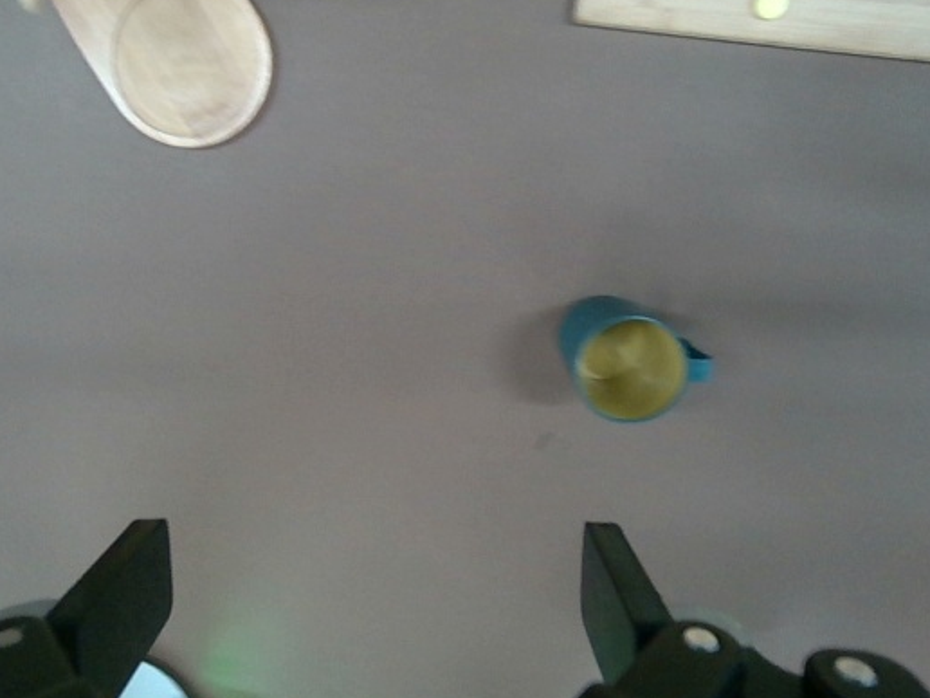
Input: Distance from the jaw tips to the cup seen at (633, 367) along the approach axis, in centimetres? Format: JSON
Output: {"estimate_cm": 39}
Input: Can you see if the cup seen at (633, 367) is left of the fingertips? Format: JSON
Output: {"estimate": false}
